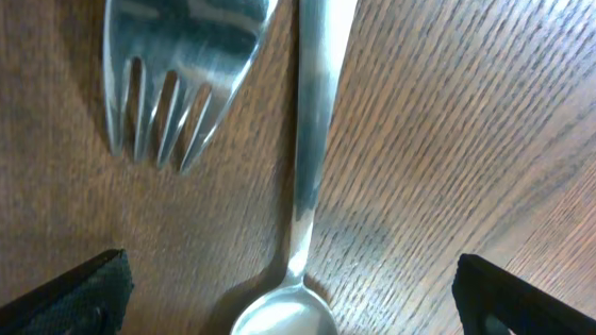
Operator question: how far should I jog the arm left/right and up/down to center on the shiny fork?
0.8in left, 2.7in up
